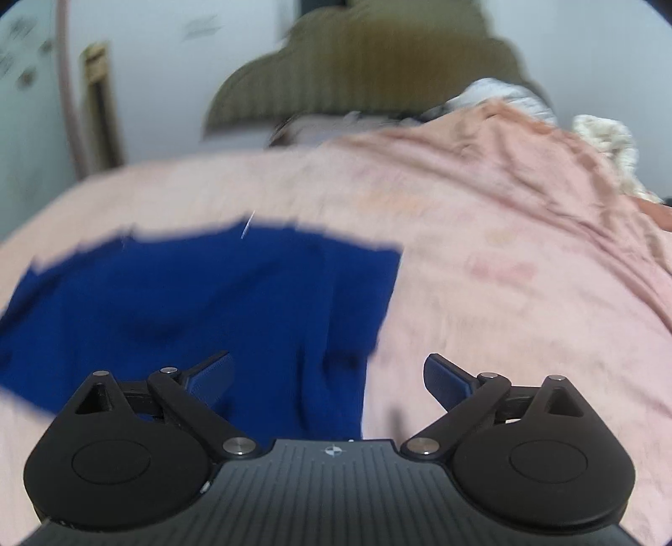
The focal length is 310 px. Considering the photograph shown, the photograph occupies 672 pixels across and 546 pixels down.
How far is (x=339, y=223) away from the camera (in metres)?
0.360

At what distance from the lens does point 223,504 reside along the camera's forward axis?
39 millimetres

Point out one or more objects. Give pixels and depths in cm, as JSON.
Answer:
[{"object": "garment", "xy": [189, 303], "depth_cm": 24.0}]

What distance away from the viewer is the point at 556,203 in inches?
14.50

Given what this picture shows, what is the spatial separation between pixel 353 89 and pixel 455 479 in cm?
154.1

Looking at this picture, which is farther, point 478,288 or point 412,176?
point 412,176

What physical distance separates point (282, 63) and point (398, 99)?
0.591m

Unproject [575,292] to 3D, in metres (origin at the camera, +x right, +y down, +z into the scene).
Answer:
(0.241, 0.011, 0.240)

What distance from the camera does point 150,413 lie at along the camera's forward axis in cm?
7.7

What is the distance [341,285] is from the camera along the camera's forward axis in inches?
9.98

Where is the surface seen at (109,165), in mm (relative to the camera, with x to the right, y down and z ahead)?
(-961, -498, 1020)

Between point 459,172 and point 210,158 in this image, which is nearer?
point 459,172

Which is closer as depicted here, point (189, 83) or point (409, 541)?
point (409, 541)

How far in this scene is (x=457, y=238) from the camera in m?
0.326

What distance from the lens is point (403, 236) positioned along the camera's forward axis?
33.1 cm

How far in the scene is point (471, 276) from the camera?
10.75 inches

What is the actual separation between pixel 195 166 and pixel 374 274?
1.783ft

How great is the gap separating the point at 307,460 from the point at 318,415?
0.122 m
